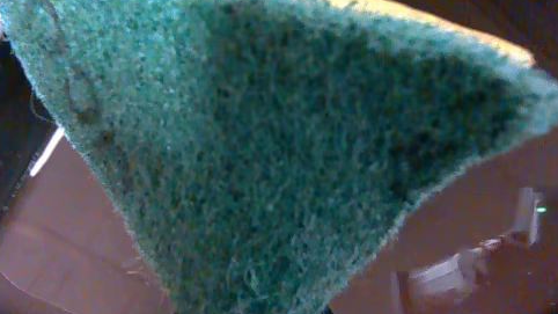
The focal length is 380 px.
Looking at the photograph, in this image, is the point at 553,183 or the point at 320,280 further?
the point at 553,183

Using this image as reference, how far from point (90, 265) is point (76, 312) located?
2.3 centimetres

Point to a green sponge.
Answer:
[262,160]

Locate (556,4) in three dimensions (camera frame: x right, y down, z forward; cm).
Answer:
(7.2, -4.0, 10.0)

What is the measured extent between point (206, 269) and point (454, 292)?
0.366 ft

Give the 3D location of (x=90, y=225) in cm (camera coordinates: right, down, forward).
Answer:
(-6.1, 2.2, 11.8)

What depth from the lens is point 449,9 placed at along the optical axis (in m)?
0.099

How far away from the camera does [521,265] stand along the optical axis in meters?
0.137

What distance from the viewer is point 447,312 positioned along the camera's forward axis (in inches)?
5.73

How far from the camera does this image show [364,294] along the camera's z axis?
0.140m

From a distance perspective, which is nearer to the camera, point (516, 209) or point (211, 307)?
point (211, 307)

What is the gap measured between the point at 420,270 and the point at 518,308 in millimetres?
42

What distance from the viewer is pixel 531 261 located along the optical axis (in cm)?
13.4

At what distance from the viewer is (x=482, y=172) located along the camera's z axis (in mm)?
116

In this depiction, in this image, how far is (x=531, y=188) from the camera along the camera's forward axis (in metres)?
0.119

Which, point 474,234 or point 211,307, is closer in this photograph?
point 211,307

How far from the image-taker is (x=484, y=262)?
5.25 inches
